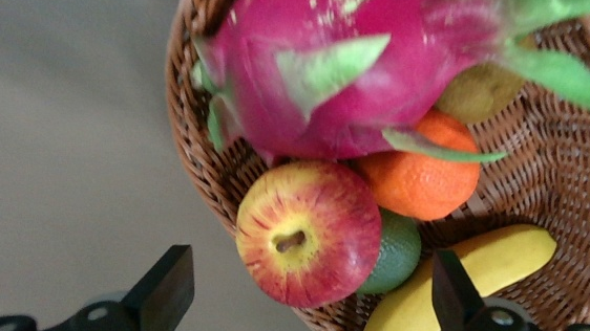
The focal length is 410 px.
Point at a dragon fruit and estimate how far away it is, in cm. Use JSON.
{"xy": [346, 67], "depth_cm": 14.3}
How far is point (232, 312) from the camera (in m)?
0.339
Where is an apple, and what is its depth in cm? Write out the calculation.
Position in the image: (310, 232)
Edge pixels: (309, 161), (309, 307)
Apparent size = 307 - 161 = 146 px
Actual size ≈ 6.7 cm
Distance = focal length * actual size / apparent size = 410 * 6.7 / 146 = 18.8 cm
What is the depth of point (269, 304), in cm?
33.9
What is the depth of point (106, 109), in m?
0.274
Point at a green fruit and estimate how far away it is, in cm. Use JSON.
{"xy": [394, 256], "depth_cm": 25.3}
